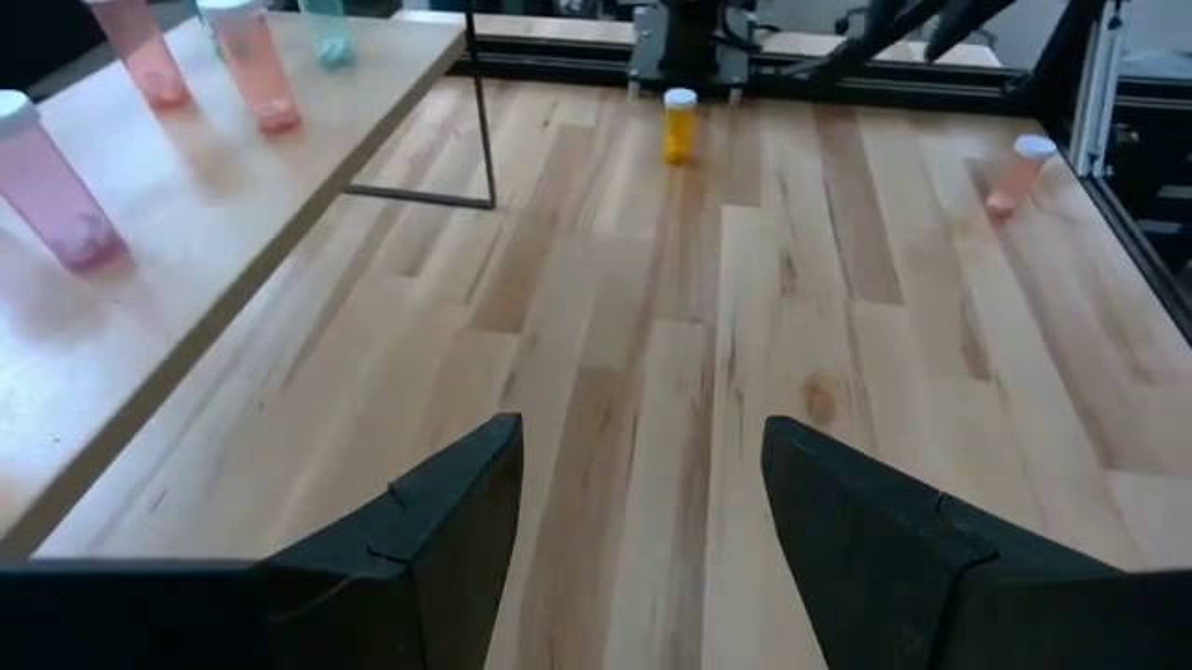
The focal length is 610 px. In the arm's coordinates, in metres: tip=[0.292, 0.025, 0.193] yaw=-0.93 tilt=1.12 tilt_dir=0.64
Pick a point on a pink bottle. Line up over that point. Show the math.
Pink bottle: pixel (43, 188)
Going straight down, the gripper lands: below the image
Gap right in the image: about -0.213 m
Gap up in the image: about 0.129 m
Image right, in the arm's axes = (cos(yaw), sin(yaw)) = (cos(-0.93), sin(-0.93)) = (0.598, -0.802)
Image up, in the arm's axes = (-sin(yaw), cos(yaw)) = (0.802, 0.598)
Move = gap right * image right + gap up * image up = -0.213 * (0.598, -0.802) + 0.129 * (0.802, 0.598) = (-0.024, 0.248) m
New position = tip + move = (0.292, 0.025) + (-0.024, 0.248) = (0.268, 0.273) m
Distance to move = sqrt((-0.024)^2 + 0.248^2) = 0.249 m
Lined up already (within 0.02 m)? 0.249 >= 0.02, so no
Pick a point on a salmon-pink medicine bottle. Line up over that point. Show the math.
Salmon-pink medicine bottle: pixel (168, 95)
Going straight down, the gripper lands: below the image
Gap right in the image: about -0.246 m
Gap up in the image: about 0.259 m
Image right, in the arm's axes = (cos(yaw), sin(yaw)) = (cos(-0.93), sin(-0.93)) = (0.598, -0.802)
Image up, in the arm's axes = (-sin(yaw), cos(yaw)) = (0.802, 0.598)
Move = gap right * image right + gap up * image up = -0.246 * (0.598, -0.802) + 0.259 * (0.802, 0.598) = (0.061, 0.352) m
New position = tip + move = (0.292, 0.025) + (0.061, 0.352) = (0.353, 0.377) m
Distance to move = sqrt(0.061^2 + 0.352^2) = 0.357 m
Lined up already (within 0.02 m)? 0.357 >= 0.02, so no
